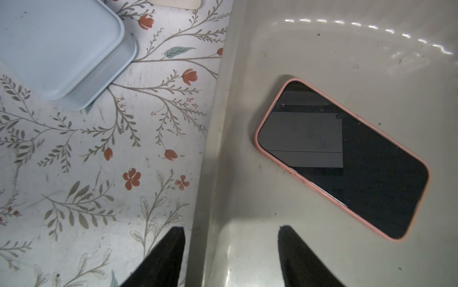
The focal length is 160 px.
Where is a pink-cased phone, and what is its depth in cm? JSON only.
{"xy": [309, 183], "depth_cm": 13.3}
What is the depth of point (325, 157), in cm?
13.4
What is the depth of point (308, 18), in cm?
15.5
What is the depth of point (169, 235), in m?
0.084
